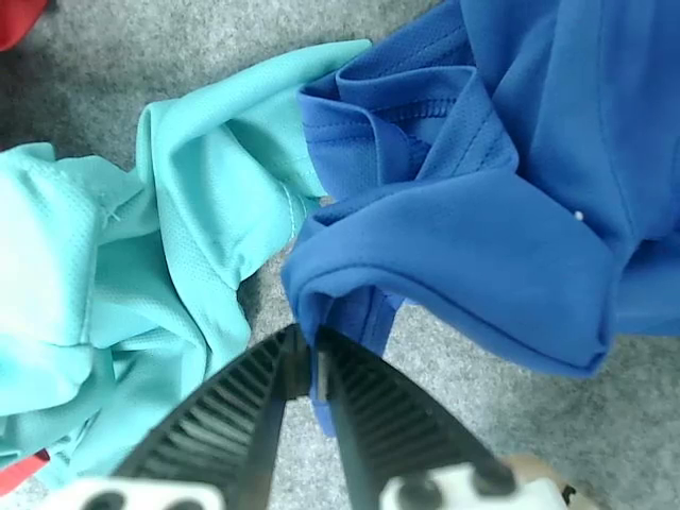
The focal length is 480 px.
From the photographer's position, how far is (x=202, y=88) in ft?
0.570

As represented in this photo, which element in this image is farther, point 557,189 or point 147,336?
point 147,336

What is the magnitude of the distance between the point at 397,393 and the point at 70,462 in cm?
20.5

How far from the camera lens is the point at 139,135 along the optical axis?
176 millimetres

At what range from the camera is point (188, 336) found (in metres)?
0.186

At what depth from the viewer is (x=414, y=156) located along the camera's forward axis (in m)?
0.160

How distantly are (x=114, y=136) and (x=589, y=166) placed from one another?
7.05 inches

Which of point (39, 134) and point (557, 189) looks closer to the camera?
point (557, 189)

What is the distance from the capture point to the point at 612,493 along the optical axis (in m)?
0.216

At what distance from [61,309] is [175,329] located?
0.058 meters

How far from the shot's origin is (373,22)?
0.181 metres

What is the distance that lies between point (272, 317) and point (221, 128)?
8.6 centimetres

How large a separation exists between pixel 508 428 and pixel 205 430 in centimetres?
16.8

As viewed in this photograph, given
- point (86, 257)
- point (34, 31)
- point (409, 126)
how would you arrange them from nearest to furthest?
point (86, 257), point (409, 126), point (34, 31)

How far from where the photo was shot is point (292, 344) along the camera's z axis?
12.3cm

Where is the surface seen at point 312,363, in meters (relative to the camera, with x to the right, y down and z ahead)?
(-0.007, 0.028, 0.125)

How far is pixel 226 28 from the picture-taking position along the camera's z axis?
0.609 feet

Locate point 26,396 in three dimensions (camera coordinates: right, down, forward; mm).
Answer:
(-92, 41, 141)

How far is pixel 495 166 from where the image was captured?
0.146m

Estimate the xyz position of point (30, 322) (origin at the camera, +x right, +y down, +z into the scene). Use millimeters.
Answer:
(-85, 18, 132)

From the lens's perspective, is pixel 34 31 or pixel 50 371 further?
pixel 34 31

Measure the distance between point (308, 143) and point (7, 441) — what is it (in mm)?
153

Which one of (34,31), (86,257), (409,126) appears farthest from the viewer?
(34,31)
